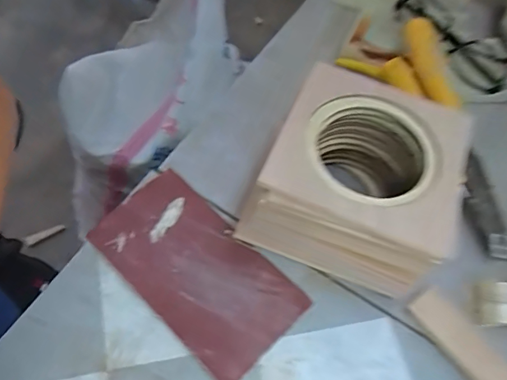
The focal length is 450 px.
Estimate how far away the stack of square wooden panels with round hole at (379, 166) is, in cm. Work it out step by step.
Edges: (262, 165), (456, 237)
Actual size ≈ 15.9 cm
Size in pixels = √((456 − 262)² + (237 − 165)²) = 207 px
Distance from the camera = focal length × actual size ÷ size in pixels = 450 × 15.9 ÷ 207 = 34.6 cm
